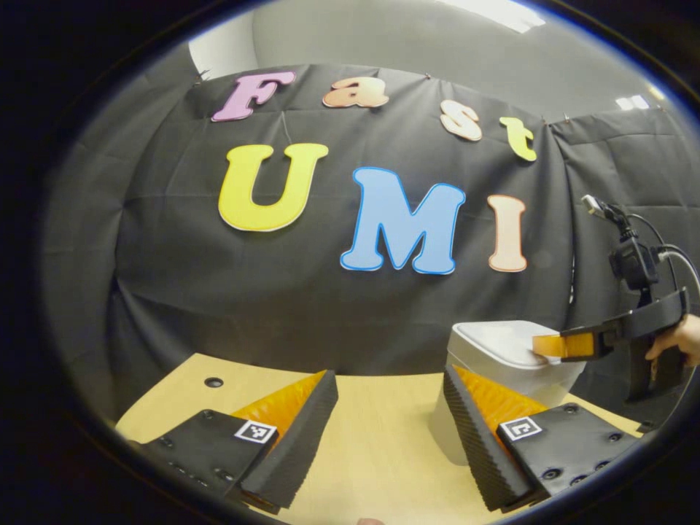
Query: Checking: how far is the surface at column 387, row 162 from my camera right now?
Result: 49.9 cm
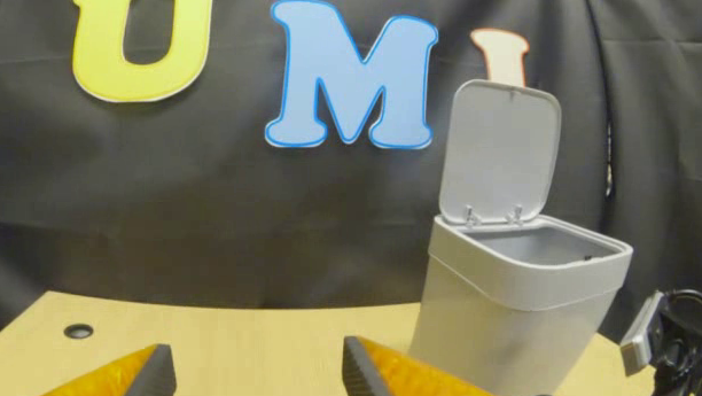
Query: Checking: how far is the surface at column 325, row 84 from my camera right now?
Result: 56.2 cm
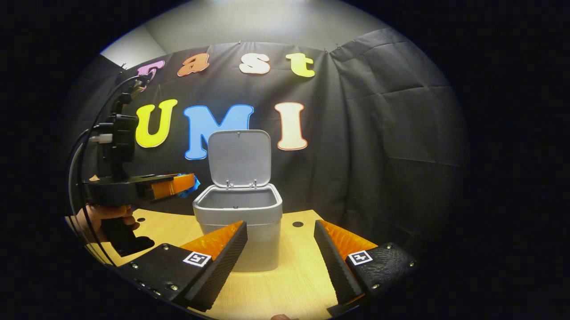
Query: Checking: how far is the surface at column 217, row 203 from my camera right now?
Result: 42.3 cm
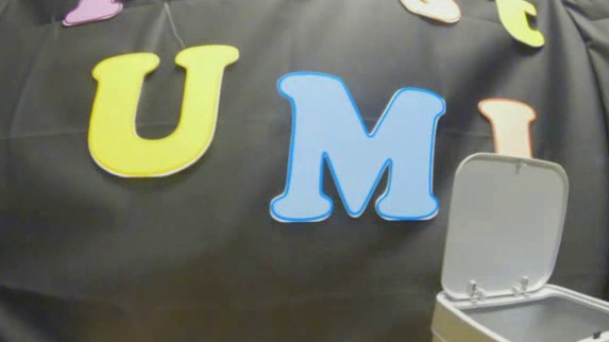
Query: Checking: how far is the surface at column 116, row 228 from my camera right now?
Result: 50.1 cm
